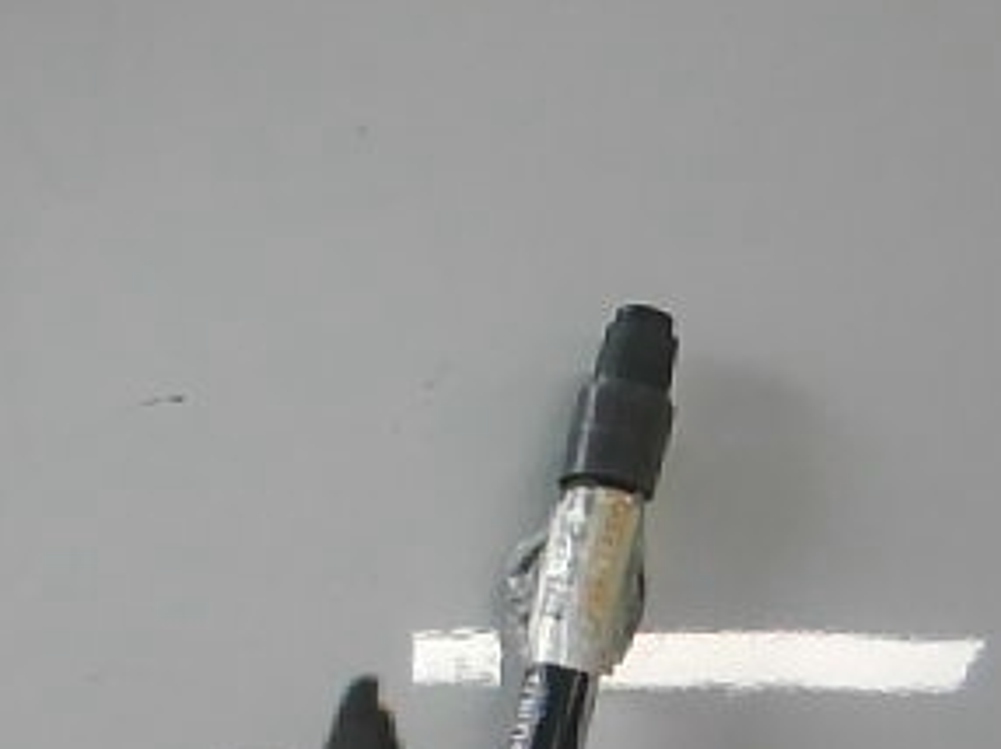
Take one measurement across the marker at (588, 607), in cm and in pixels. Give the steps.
True size ~ 2.1 cm
Opposite edges: (533, 597), (633, 616)
Size in the image = sqrt((633 - 533)**2 + (616 - 597)**2) = 102 px
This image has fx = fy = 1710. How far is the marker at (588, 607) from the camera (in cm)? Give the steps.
Depth = focal length * true size / size in the image = 1710 * 2.1 / 102 = 35.2 cm
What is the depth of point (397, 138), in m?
0.389
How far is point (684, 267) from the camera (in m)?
0.385
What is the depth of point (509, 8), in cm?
39.5
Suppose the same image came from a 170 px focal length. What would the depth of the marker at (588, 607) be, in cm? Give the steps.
Depth = focal length * true size / size in the image = 170 * 2.1 / 102 = 3.5 cm
